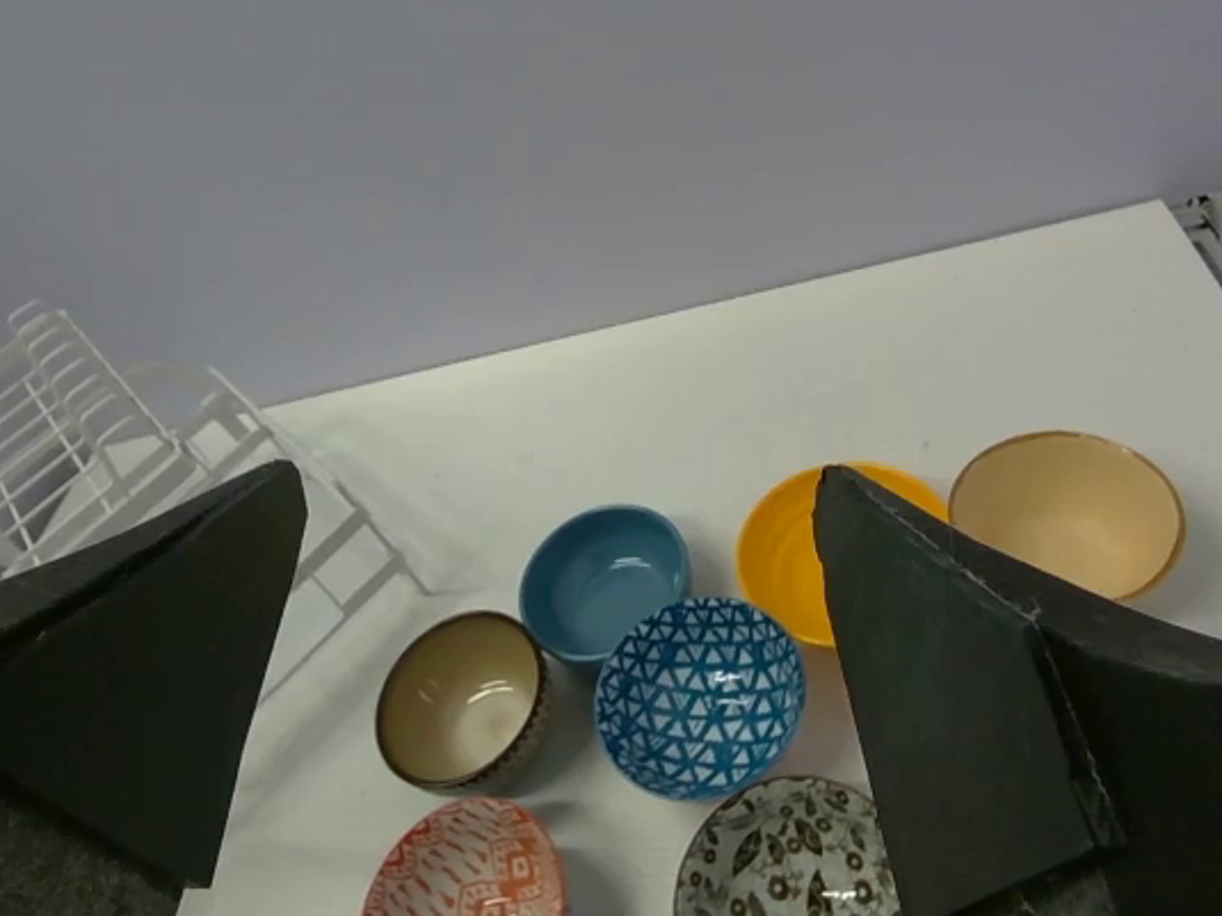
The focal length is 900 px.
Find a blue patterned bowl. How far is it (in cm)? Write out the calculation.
Pixel: (700, 688)
Edges: (625, 774), (776, 624)
Size in pixels = sqrt((776 - 625)^2 + (774 - 624)^2) = 213 px
True size: about 11.6 cm
Depth = focal length * true size / size in pixels = 900 * 11.6 / 213 = 49.0 cm
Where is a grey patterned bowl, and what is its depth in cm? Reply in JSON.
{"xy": [791, 853], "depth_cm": 45.0}
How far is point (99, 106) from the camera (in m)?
0.72
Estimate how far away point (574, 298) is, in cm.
81.4
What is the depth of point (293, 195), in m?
0.77
